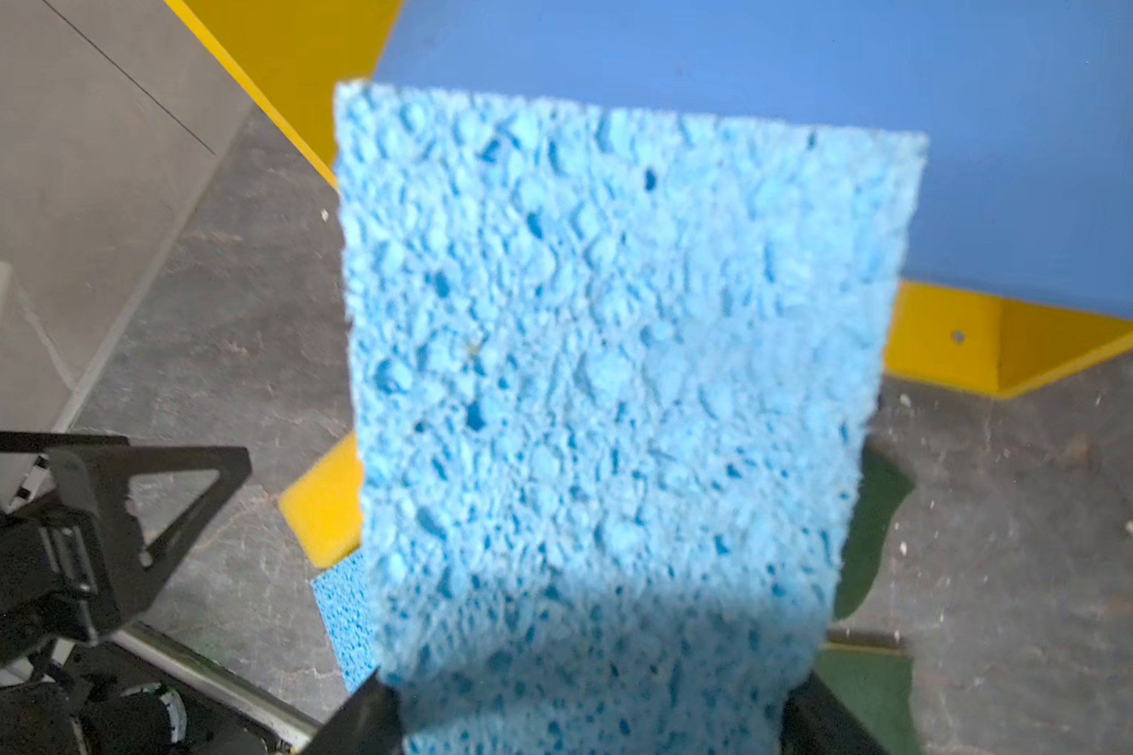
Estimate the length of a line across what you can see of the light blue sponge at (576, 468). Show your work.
Physical size ≈ 7.2 cm
Edges: (359, 446), (858, 498)
Size in the image = √((858 − 359)² + (498 − 446)²) = 502 px
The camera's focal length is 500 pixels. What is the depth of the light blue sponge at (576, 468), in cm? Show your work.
Depth = focal length × physical size / size in the image = 500 × 7.2 / 502 = 7.2 cm
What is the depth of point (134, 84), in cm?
52.5
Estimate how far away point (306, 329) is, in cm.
47.4
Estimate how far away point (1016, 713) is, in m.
0.323
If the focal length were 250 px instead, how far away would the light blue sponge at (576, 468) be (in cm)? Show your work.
Depth = focal length × physical size / size in the image = 250 × 7.2 / 502 = 3.6 cm
